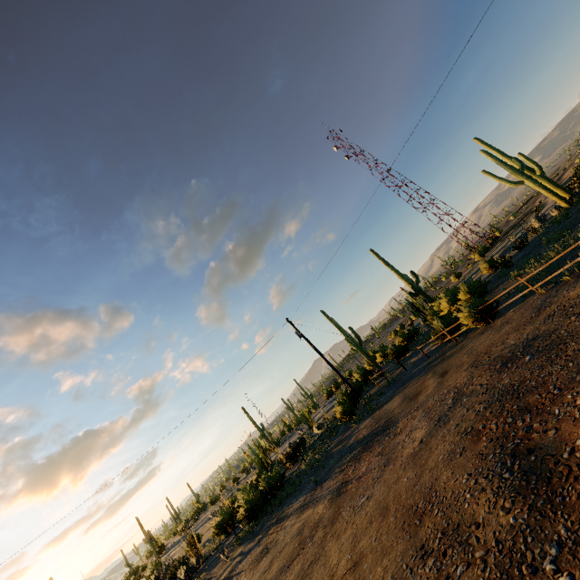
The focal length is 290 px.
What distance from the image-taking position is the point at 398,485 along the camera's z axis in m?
6.98

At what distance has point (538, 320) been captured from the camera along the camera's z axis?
902 centimetres

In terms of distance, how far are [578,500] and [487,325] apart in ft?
38.9

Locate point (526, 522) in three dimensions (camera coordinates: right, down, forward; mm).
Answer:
(2919, 2874, 3586)

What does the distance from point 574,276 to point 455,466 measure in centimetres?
859

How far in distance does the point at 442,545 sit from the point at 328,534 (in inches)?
193

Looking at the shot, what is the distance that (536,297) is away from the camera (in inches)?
440

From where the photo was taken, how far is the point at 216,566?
611 inches

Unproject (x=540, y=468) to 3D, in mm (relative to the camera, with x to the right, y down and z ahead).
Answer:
(3537, 2527, 4094)

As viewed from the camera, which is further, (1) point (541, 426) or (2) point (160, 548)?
(2) point (160, 548)

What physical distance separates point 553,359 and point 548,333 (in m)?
1.80

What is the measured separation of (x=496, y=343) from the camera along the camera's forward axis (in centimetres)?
1032

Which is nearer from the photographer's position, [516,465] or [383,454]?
[516,465]

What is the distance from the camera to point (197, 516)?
6412cm

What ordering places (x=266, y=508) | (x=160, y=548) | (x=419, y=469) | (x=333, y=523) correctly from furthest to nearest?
(x=160, y=548)
(x=266, y=508)
(x=333, y=523)
(x=419, y=469)

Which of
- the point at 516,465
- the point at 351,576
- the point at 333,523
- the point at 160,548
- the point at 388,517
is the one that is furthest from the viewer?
the point at 160,548

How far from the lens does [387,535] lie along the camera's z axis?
5.71 metres

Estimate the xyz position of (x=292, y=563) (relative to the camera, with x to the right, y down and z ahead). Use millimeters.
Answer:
(66, 7994, 8484)

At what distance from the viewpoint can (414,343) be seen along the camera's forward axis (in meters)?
27.4

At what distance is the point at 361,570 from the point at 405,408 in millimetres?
8016

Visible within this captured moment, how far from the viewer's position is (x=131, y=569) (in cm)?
7444

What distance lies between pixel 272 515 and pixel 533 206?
97.3m

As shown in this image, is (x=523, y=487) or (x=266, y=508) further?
(x=266, y=508)
